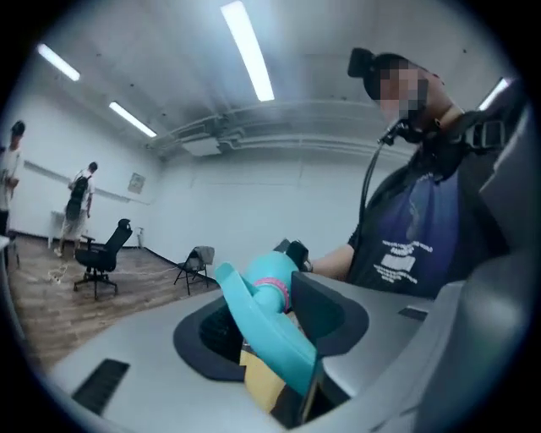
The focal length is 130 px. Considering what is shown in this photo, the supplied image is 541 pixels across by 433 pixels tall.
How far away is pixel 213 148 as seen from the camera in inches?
110.71

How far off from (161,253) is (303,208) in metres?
4.275

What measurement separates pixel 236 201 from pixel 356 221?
2526mm

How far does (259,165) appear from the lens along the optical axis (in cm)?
285.5

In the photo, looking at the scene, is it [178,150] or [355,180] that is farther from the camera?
[178,150]

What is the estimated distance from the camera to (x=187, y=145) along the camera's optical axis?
2.683 m

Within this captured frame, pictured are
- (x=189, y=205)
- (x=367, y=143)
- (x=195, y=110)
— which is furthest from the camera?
(x=189, y=205)

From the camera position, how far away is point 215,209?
9.510ft

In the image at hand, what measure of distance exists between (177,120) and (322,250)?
462.4 centimetres

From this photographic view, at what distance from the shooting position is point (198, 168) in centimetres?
332.1

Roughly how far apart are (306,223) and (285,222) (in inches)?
16.08

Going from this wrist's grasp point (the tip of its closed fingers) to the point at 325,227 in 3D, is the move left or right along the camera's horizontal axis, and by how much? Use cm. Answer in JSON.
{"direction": "right", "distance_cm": 100.5}

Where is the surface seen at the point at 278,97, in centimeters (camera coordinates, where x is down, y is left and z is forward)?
(-227.6, -14.1, 199.5)

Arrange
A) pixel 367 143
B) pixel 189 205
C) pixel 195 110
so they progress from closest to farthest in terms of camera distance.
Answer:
pixel 367 143 < pixel 195 110 < pixel 189 205

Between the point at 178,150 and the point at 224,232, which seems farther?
the point at 178,150

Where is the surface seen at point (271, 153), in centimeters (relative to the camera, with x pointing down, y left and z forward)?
(-141.4, -1.0, 284.0)

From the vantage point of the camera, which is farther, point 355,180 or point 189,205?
point 189,205

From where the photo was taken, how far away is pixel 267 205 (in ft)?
8.609

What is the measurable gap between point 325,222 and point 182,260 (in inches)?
141.74

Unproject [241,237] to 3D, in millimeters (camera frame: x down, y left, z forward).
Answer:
(500, 632, 2627)

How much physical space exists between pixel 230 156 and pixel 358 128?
317.2cm

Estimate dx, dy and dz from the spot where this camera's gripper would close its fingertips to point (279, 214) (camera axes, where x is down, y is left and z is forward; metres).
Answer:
(-0.037, -0.153, 2.428)

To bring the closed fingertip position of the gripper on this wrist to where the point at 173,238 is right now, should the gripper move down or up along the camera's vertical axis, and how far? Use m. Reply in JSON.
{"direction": "down", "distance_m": 0.666}

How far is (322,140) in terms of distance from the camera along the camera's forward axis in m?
2.060

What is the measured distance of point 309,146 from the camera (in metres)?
2.220

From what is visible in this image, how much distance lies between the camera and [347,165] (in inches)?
93.81

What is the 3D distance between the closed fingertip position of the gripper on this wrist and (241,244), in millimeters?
2636
